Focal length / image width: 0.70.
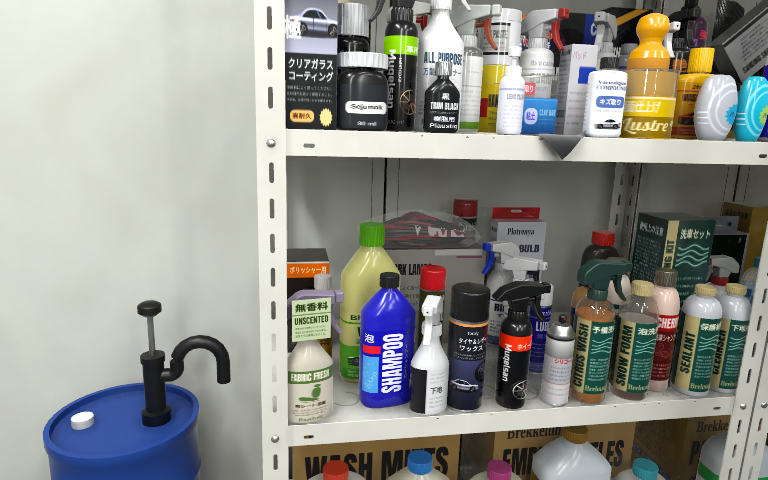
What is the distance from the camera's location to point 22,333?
1209 mm

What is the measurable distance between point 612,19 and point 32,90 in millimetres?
1146

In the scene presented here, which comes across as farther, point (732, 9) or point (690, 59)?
point (732, 9)

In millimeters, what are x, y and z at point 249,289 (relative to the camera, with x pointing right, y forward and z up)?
(-317, 1275, -117)

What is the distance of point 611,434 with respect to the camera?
121.5cm

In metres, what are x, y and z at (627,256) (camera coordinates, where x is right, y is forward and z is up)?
(0.603, 1.340, -0.041)

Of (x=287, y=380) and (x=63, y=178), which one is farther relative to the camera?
(x=63, y=178)

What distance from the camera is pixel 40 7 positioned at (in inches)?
42.41

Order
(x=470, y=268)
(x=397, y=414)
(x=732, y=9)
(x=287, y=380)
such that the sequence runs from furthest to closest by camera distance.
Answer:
(x=732, y=9) > (x=470, y=268) > (x=397, y=414) > (x=287, y=380)

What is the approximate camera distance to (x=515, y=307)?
0.878 metres

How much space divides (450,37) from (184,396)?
3.048 feet

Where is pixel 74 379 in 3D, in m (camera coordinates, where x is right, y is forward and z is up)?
(-0.716, 1.252, -0.323)

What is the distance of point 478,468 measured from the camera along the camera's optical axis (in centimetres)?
126.5

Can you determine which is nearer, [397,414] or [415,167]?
[397,414]

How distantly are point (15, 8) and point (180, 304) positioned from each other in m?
0.685

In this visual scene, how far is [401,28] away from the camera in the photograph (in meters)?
0.763

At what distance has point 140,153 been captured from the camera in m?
1.169

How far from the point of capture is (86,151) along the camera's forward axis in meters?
1.149

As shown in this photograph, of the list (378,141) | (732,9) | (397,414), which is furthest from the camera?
(732,9)

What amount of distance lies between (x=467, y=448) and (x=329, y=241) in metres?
0.617

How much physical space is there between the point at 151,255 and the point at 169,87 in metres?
0.372

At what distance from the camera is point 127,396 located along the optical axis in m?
1.195

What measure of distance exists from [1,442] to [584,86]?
1468 millimetres
